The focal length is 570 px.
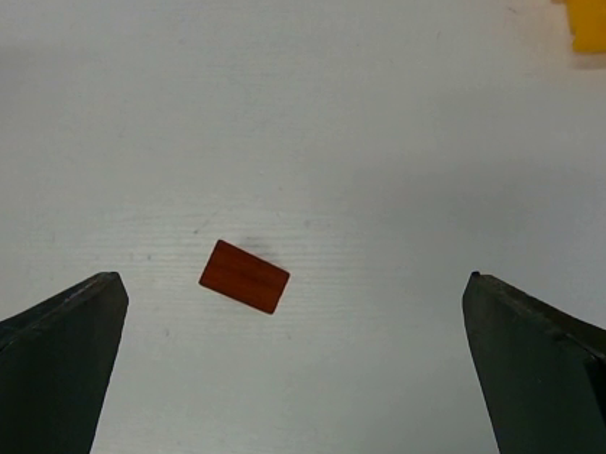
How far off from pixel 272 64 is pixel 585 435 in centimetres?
34.7

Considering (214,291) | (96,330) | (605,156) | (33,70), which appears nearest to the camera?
(96,330)

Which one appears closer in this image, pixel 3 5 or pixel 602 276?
pixel 602 276

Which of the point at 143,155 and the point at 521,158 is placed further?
the point at 143,155

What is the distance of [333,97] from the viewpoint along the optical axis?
388 millimetres

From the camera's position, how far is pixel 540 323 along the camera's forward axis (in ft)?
0.344

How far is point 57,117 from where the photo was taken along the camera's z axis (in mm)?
405

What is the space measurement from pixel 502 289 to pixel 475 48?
0.300 metres

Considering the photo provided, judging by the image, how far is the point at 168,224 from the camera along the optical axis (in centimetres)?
38.2

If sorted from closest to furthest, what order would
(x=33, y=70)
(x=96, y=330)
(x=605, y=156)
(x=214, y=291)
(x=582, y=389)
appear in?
1. (x=582, y=389)
2. (x=96, y=330)
3. (x=214, y=291)
4. (x=605, y=156)
5. (x=33, y=70)

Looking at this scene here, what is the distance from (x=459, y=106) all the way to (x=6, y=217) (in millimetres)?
322

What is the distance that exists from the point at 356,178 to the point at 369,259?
0.054 m

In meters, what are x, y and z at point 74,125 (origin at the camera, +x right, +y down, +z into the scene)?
(-0.164, -0.073, 0.402)

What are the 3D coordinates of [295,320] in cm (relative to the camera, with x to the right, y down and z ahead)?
(-0.5, 5.9, 36.4)

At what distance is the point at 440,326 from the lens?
355mm

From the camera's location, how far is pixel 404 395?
35.0 cm

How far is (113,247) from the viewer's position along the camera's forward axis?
383 mm

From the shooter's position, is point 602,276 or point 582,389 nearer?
point 582,389

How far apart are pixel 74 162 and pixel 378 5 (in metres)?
0.242

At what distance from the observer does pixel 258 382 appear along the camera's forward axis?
0.359 meters

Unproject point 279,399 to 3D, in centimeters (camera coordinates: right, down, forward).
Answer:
(-1.4, 10.7, 35.6)

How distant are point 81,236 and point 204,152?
0.102m

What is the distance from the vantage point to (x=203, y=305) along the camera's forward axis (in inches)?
14.59
